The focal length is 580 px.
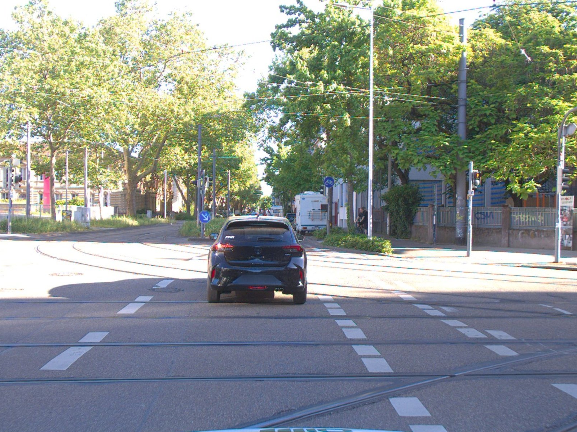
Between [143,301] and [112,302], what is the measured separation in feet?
1.69

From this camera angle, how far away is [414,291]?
11.4 metres

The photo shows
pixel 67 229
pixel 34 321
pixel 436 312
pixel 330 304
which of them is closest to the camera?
pixel 34 321

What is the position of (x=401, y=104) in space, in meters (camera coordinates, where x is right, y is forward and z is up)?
(5.53, 28.63, 5.20)

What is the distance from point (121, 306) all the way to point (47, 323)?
152 centimetres

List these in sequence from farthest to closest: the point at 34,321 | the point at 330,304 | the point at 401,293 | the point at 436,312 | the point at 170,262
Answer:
the point at 170,262, the point at 401,293, the point at 330,304, the point at 436,312, the point at 34,321

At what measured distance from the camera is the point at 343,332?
7552 millimetres

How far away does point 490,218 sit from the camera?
1074 inches

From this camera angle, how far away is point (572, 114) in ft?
76.9

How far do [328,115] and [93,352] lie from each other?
21.3m

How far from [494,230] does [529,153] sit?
11.9 ft

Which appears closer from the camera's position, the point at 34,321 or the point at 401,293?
the point at 34,321

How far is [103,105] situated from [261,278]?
31.7 m

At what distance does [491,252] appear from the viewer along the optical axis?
22435 mm

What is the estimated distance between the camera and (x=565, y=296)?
11.3m

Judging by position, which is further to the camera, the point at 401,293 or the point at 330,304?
the point at 401,293

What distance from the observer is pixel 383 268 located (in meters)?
16.1

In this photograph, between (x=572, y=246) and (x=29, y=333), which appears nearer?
(x=29, y=333)

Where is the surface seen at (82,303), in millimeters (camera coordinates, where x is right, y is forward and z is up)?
(-3501, 9824, -1417)

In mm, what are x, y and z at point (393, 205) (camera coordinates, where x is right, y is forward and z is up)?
(6005, 33565, 611)

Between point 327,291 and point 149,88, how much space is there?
50.1m

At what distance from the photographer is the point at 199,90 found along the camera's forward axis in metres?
57.2

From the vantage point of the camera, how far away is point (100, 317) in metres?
8.55
